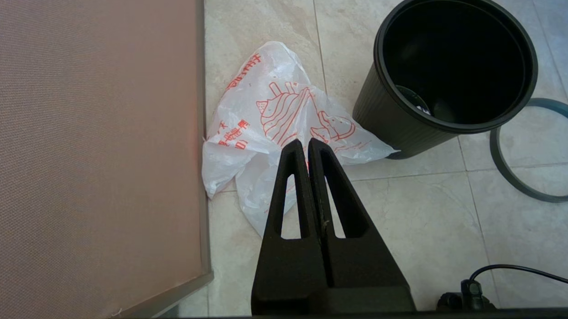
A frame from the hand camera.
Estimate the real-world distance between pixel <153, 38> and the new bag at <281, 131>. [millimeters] Somewhere around 295 millimeters.
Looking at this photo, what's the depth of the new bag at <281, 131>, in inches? Around 25.4 inches.
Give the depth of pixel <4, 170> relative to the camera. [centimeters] Approximately 21.7 centimeters.
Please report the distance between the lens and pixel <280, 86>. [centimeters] Around 69.1 centimeters.
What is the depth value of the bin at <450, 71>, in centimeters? Approximately 64.2 centimeters.
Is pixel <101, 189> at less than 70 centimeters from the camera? yes
